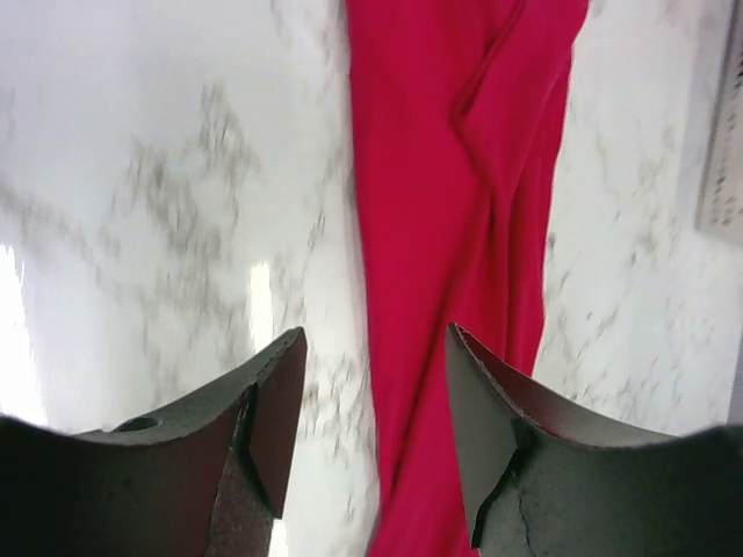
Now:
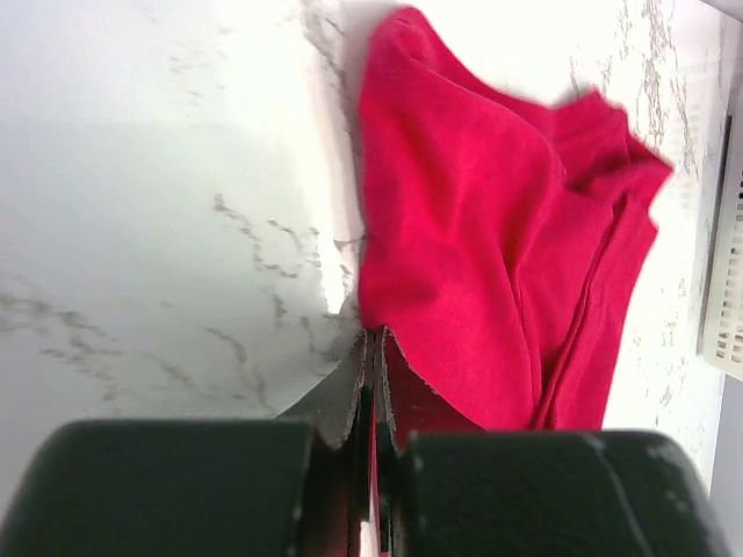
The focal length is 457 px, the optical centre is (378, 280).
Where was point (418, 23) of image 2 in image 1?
out of view
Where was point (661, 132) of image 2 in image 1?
out of view
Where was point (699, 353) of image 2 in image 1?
[699, 232]
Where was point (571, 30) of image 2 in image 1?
out of view
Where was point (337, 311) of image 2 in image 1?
out of view
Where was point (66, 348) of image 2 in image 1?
out of view
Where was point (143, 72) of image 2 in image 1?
out of view
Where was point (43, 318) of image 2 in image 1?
out of view
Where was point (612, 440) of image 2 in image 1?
on the gripper
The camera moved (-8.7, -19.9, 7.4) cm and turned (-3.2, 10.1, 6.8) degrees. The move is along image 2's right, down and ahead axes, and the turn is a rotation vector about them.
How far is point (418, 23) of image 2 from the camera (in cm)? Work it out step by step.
In image 1: out of view, so can't triangulate
Depth ≈ 14.4 cm
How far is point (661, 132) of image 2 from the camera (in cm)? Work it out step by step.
In image 1: out of view, so can't triangulate
Depth ≈ 30.8 cm
